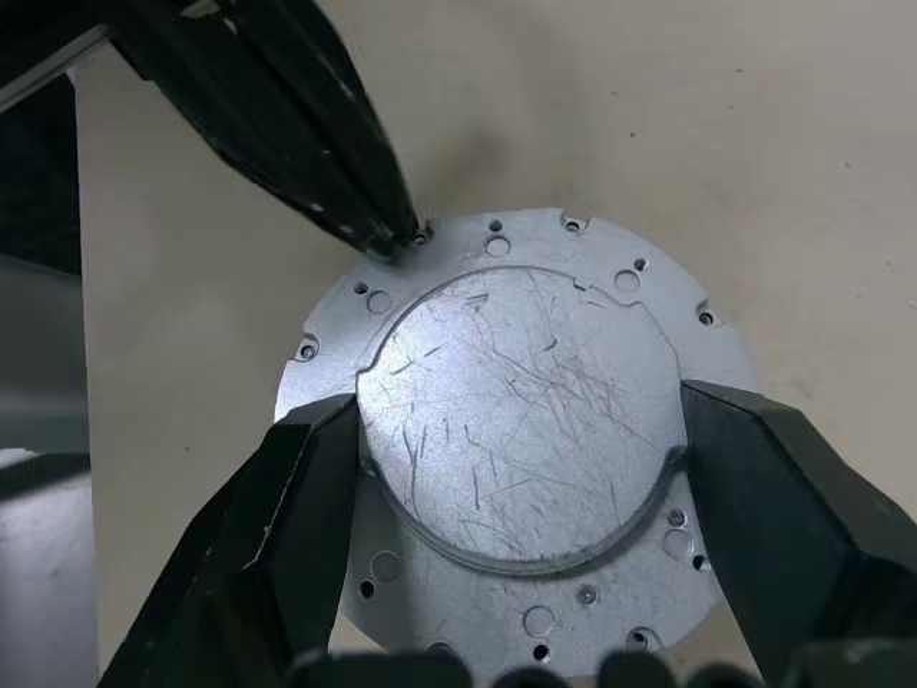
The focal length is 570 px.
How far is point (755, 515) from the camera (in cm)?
7.4
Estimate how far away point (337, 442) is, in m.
0.09
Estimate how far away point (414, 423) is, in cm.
9.8
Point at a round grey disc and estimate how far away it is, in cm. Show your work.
Location: (513, 359)
Opposite edges: (357, 502), (751, 366)
Span in the image = sqrt((751 - 357)^2 + (502 - 366)^2) = 417 px
Actual span: about 7.3 cm
Distance = focal length * actual span / span in the image = 570 * 7.3 / 417 = 10.0 cm
